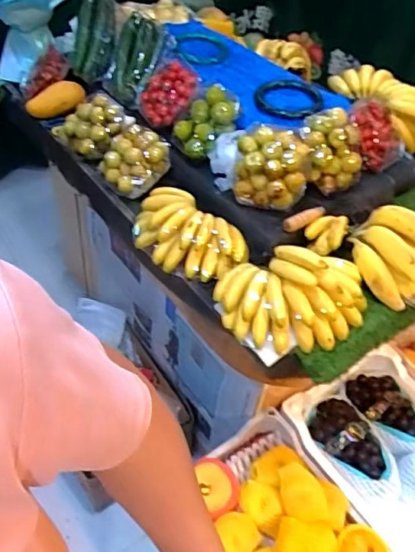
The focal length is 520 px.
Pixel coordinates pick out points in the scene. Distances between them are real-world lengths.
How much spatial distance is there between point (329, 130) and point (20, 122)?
89.6 centimetres

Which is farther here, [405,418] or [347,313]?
[405,418]

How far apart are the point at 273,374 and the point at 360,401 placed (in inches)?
19.36

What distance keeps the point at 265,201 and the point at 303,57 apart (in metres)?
0.613

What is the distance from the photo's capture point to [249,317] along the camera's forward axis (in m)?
0.885

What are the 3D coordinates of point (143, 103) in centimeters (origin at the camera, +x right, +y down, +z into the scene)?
(-15.3, -41.1, 121.2)

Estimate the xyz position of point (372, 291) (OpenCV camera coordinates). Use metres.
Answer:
(0.295, 0.027, 0.952)

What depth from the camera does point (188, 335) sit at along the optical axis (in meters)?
1.388

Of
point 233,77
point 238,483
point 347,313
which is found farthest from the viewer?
point 233,77

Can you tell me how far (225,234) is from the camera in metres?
0.998

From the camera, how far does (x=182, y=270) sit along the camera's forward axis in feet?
3.225

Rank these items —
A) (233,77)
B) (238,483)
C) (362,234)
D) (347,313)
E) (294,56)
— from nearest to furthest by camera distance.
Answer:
(347,313), (362,234), (238,483), (233,77), (294,56)

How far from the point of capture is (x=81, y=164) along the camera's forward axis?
47.89 inches

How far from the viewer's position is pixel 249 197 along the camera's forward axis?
3.365ft

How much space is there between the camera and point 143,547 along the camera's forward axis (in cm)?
145.6

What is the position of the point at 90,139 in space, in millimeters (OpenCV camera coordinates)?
(-273, -319, 1187)

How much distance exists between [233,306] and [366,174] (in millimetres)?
458

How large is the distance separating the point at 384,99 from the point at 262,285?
620 millimetres

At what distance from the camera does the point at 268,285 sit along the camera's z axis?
89.5cm

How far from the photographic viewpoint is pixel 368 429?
4.131 ft

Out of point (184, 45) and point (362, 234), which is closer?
point (362, 234)

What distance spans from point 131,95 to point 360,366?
911mm

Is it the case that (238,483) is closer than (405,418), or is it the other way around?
(238,483)
